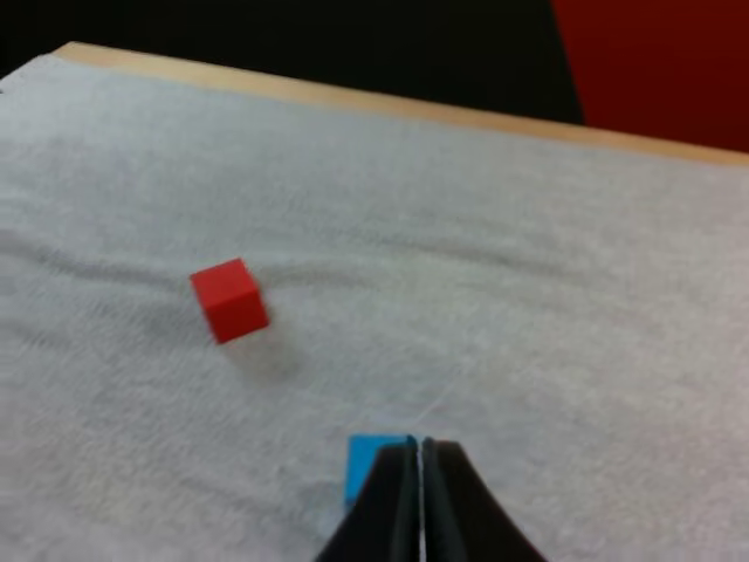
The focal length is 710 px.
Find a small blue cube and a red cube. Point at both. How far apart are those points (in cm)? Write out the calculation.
Small blue cube: pixel (363, 445), depth ≈ 40.2 cm
Red cube: pixel (227, 292), depth ≈ 49.0 cm
Offset across the image ≈ 12.9 cm
Depth offset = 49.0 - 40.2 = 8.8 cm
Total distance = sqrt(offset across the image^2 + depth offset^2) = sqrt(12.9^2 + 8.8^2) = 15.6 cm
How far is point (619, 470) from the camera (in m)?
0.416
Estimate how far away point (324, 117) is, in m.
0.723
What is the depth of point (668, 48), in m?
0.866
